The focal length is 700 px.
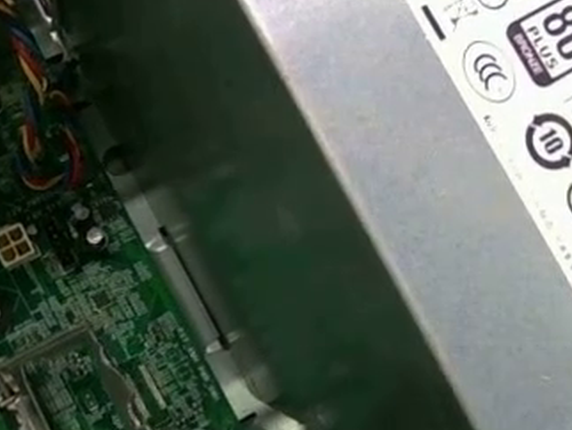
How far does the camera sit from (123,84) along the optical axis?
16.7cm

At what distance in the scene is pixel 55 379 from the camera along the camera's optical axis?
0.202 m

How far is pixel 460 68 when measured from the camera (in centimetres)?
8.7

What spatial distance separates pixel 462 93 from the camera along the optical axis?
0.086 meters

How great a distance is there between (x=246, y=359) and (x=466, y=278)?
5.04 inches

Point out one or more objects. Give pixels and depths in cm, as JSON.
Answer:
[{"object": "grey power supply", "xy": [429, 112], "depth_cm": 8.5}]

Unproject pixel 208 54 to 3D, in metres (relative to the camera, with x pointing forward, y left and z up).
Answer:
(0.100, 0.011, 0.023)

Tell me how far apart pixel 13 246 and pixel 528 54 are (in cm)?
15.1

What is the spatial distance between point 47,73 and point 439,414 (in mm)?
172

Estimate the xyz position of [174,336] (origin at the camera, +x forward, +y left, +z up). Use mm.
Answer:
(213, 34, -37)

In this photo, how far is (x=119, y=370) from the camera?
0.207 m

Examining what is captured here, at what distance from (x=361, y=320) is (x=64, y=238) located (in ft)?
0.431

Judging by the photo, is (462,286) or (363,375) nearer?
(462,286)

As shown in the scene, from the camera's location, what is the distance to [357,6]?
8.4 centimetres

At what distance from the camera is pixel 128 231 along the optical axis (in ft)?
0.700

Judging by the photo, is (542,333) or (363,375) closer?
(542,333)

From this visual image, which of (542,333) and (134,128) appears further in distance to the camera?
(134,128)

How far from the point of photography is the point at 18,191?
0.676 feet
